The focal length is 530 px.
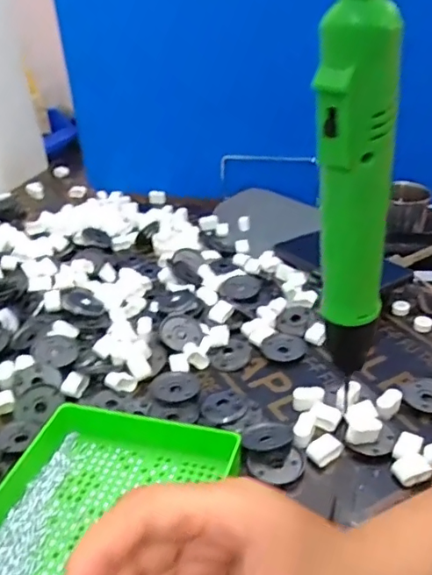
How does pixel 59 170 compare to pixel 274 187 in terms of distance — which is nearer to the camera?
pixel 274 187

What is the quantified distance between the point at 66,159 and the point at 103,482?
789 millimetres

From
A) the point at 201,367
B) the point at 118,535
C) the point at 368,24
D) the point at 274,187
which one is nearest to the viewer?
the point at 118,535

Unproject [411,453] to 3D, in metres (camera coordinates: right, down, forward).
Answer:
(0.148, 0.126, 0.393)

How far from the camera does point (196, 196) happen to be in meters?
0.87

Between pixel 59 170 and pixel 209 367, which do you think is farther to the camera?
pixel 59 170

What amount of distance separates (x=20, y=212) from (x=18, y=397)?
37.4 centimetres

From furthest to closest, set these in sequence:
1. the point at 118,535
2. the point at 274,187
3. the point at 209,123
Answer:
the point at 274,187
the point at 209,123
the point at 118,535

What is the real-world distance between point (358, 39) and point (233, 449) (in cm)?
27.5

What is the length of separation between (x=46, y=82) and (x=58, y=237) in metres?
0.50

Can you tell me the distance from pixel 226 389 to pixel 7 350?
0.22 m

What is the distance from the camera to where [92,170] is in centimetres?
89.4

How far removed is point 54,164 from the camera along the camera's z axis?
3.468 ft

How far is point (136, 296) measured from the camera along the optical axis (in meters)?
0.60

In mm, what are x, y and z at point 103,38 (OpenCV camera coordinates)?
(-134, -297, 660)

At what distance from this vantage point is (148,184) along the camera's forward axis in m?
0.87

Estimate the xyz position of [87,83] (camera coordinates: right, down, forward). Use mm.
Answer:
(-174, -276, 749)

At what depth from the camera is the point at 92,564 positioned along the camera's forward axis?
175mm

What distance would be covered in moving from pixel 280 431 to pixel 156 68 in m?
0.45

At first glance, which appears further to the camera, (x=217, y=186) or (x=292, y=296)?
(x=217, y=186)

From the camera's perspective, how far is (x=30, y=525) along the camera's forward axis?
355 millimetres

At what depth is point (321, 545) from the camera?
0.660 feet

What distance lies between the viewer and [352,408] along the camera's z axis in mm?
425
